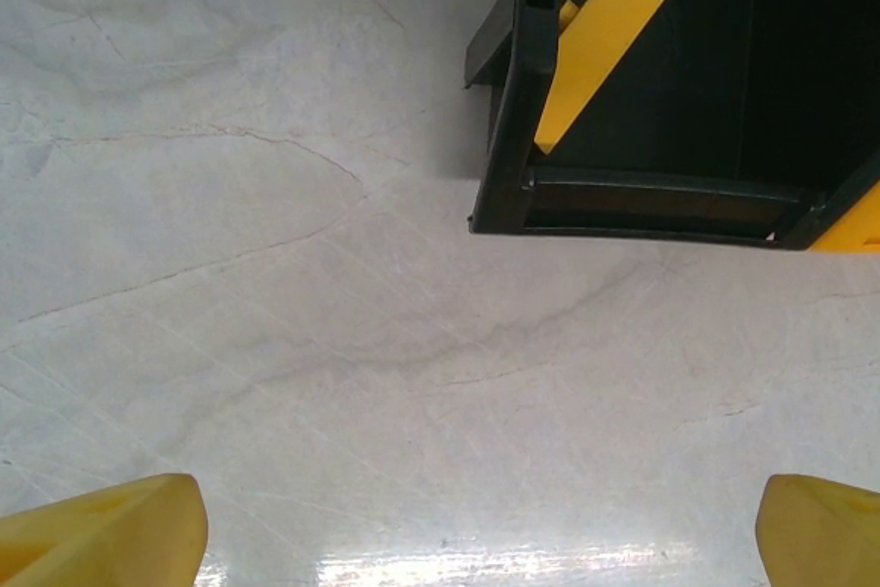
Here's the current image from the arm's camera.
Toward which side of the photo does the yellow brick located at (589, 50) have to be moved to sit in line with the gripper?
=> left
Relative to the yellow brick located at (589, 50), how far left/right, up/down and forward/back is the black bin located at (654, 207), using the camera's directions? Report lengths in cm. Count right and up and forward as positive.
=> 2, -5, 1
